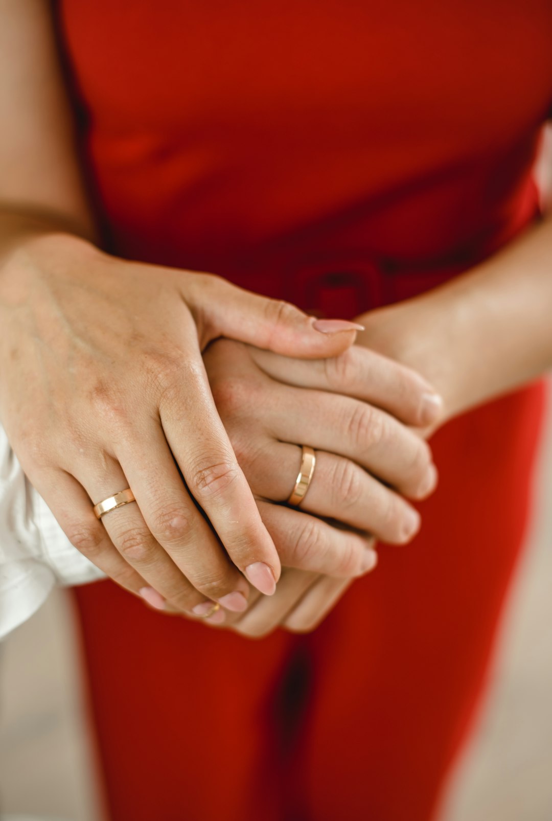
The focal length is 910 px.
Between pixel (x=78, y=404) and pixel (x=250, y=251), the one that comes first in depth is pixel (x=78, y=404).
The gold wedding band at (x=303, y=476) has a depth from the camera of 30.3 centimetres.
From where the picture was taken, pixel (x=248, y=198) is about 36.9 centimetres away.
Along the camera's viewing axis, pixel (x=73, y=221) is 36.0 centimetres out.
